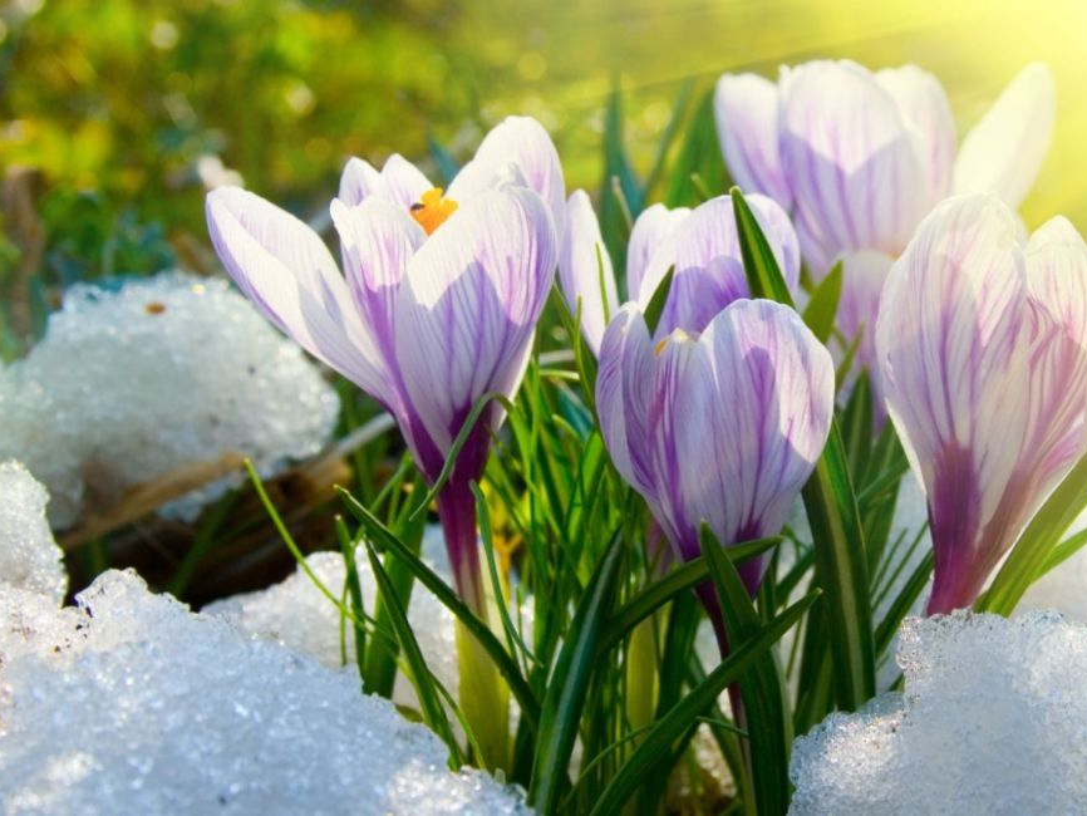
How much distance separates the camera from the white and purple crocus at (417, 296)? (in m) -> Roughly 0.304 metres from the viewpoint.
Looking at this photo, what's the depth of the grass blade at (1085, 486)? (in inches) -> 12.2 inches from the camera.
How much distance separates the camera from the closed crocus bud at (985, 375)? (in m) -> It's 0.296 metres away.
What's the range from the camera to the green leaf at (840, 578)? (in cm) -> Its depth is about 31.5 centimetres.
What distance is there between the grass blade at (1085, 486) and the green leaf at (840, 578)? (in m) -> approx 0.035 metres
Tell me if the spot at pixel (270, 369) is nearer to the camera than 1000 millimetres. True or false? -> True
